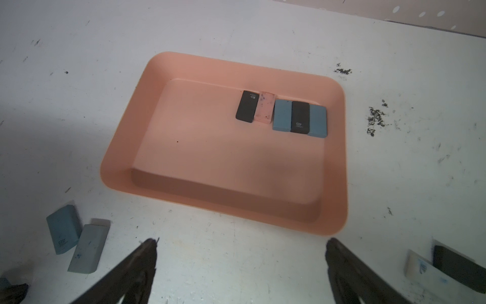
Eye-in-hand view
the blue-stained grey eraser near (63, 221) tip-to-tip length (centimetres)	4.6
